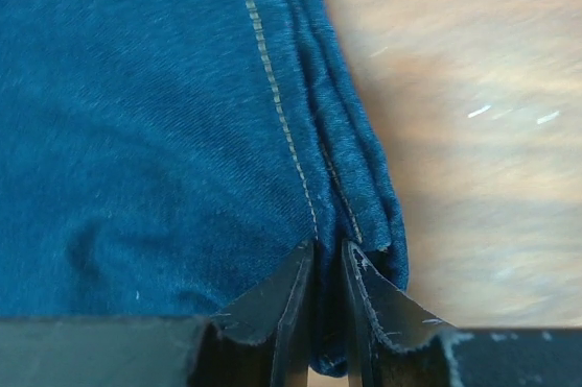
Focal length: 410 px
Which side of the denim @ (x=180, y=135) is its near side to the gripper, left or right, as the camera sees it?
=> Right.
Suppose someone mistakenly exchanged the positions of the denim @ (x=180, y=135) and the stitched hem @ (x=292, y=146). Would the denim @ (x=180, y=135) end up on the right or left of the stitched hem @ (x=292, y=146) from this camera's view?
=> Right.
